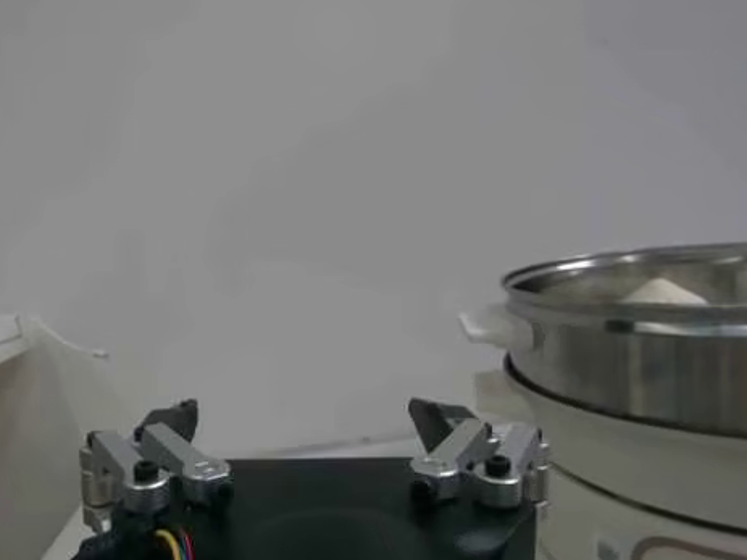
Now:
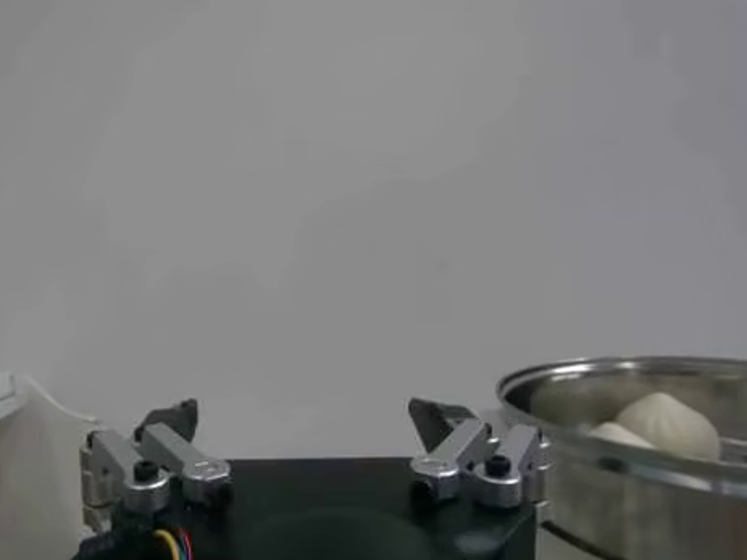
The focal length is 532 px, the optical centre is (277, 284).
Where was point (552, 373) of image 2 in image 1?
[554, 271]
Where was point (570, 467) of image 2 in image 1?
[578, 337]
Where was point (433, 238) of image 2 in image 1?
[427, 152]
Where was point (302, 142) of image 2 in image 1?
[290, 62]
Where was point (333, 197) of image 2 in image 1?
[324, 117]
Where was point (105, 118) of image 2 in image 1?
[86, 49]
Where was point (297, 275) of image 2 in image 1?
[293, 198]
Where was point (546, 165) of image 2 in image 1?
[539, 70]
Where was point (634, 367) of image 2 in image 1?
[634, 260]
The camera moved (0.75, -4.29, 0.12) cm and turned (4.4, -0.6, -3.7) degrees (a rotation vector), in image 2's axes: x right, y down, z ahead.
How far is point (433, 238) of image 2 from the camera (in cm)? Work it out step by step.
Same point in image 1: (427, 152)
Lens distortion: small
Corrected for the turn = (427, 152) rotated by (-4.4, 0.6, 3.7) degrees = (438, 204)
Shift in y = 204 - 238 = -34 px
Pixels from centre = 204 - 284 = -80 px
Depth = (focal length * move down - pixels from centre * move ahead) / shift = (532 * (-4.29) - (-80) * 0.12) / (-34) = (-2282.28 - (-9.6)) / (-34) = -2272.68 / (-34) = 66.8 cm
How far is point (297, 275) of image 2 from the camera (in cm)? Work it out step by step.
Same point in image 1: (293, 198)
Lens distortion: small
Corrected for the turn = (293, 198) rotated by (-4.4, 0.6, 3.7) degrees = (303, 241)
Shift in y = 241 - 275 = -34 px
Pixels from centre = 241 - 284 = -43 px
Depth = (focal length * move down - pixels from centre * move ahead) / shift = (532 * (-4.29) - (-43) * 0.12) / (-34) = (-2282.28 - (-5.16)) / (-34) = -2277.12 / (-34) = 67.0 cm
